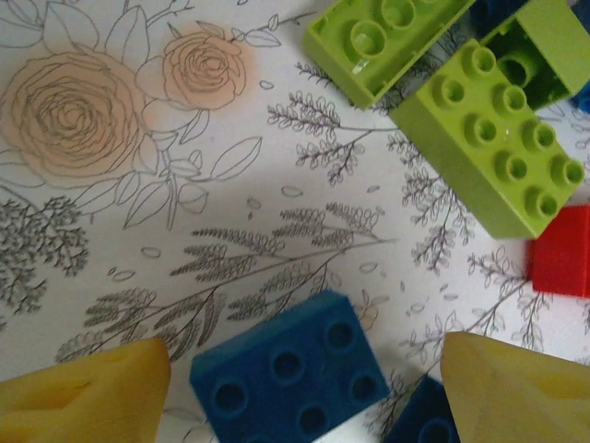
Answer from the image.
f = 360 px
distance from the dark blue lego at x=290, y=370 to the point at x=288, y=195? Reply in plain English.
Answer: Somewhere around 5.4 cm.
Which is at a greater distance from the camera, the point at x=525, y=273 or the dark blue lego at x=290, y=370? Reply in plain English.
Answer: Looks like the point at x=525, y=273.
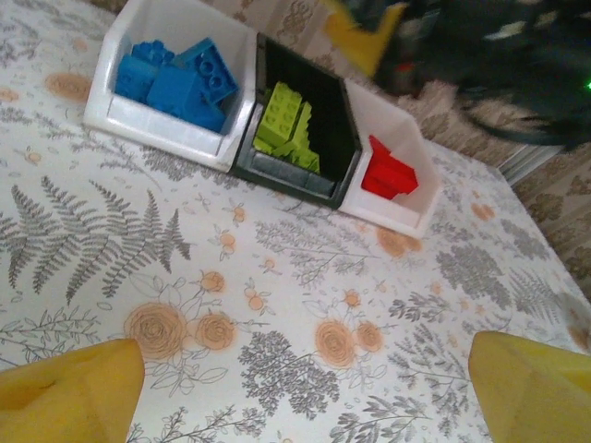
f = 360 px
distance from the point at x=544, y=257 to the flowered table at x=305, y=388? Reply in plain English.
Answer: Somewhere around 60.3 cm.
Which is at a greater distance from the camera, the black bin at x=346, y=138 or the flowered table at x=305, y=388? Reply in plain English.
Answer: Looks like the black bin.
